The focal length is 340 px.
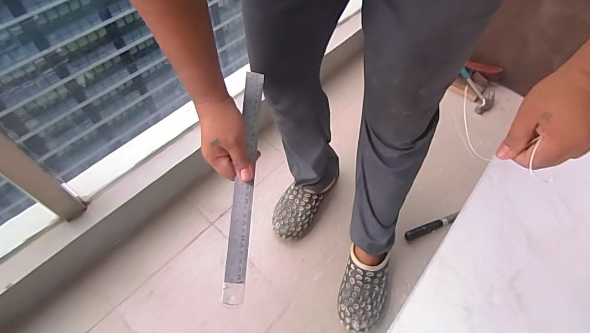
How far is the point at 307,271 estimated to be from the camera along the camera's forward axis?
34.48 inches

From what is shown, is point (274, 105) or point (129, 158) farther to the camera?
point (129, 158)

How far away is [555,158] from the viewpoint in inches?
14.64

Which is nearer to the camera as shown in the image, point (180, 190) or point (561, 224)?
point (561, 224)

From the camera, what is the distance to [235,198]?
0.475m

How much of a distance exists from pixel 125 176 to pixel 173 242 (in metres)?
0.213

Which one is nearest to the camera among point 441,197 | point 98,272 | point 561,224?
point 561,224

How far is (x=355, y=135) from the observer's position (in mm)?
1113

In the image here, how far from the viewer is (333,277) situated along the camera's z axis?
863 millimetres

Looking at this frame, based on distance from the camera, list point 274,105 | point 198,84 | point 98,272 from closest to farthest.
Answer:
1. point 198,84
2. point 274,105
3. point 98,272

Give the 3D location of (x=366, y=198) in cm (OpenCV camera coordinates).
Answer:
(15.8, 7.0, 75.0)

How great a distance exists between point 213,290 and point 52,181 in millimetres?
461

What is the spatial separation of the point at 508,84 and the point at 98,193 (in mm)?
1341

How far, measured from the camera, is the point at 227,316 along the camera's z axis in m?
0.815

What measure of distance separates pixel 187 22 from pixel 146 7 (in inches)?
1.89

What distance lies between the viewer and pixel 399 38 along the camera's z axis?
0.477 metres

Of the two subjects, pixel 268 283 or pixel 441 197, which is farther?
pixel 441 197

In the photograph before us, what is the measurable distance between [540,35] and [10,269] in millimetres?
1603

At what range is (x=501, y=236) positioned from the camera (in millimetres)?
511

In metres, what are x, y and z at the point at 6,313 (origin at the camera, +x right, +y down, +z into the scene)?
(-0.642, 0.327, 0.756)

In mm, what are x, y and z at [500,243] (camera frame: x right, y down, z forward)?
(307, 115, 506)

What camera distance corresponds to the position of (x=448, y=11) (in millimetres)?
437

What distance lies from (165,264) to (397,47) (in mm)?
744
